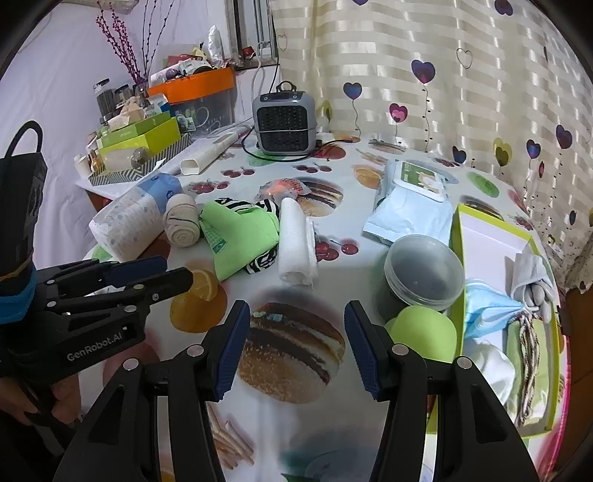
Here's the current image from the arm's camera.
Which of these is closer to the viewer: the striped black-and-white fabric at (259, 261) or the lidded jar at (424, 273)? The lidded jar.
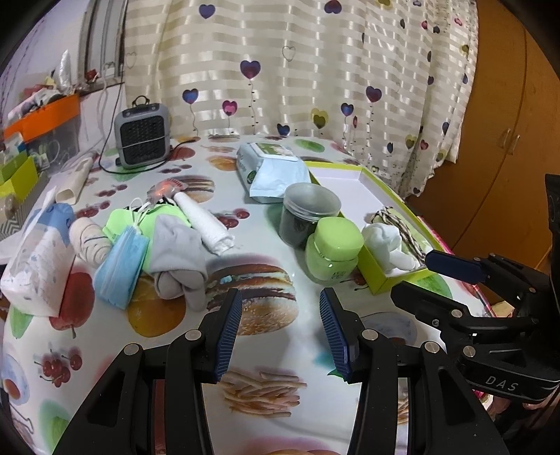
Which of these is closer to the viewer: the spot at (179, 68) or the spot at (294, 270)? The spot at (294, 270).
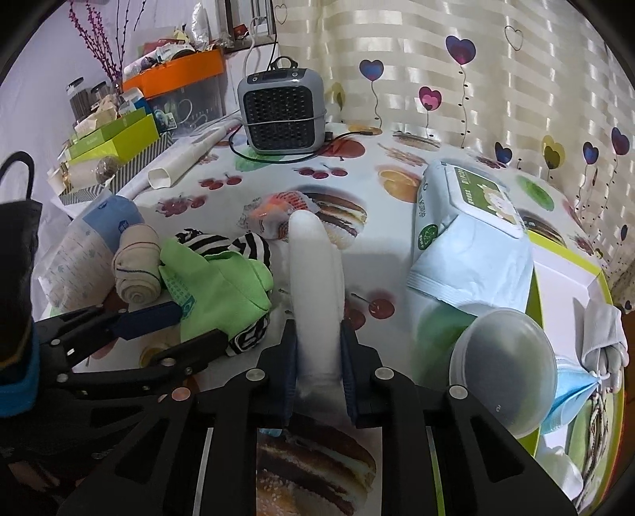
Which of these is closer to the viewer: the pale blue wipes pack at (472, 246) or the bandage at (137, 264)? The pale blue wipes pack.
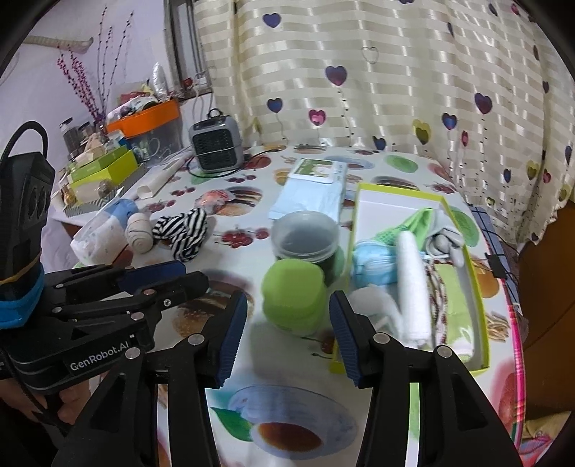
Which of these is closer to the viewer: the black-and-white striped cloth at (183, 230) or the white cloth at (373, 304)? The white cloth.
